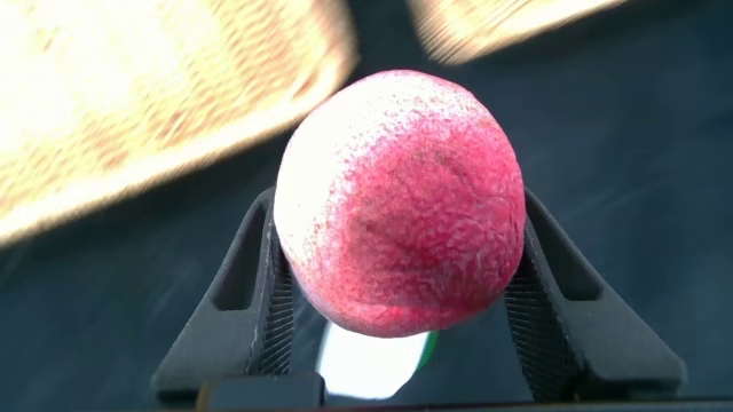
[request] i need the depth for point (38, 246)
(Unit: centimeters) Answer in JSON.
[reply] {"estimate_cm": 20.6}
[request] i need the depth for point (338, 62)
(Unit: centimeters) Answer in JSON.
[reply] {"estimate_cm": 22.6}
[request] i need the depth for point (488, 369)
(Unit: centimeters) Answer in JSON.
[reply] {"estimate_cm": 29.4}
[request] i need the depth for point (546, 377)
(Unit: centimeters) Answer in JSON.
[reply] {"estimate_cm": 8.6}
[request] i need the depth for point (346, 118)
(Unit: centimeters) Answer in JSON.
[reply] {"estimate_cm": 8.8}
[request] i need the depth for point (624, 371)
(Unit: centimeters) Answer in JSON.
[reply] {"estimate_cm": 7.0}
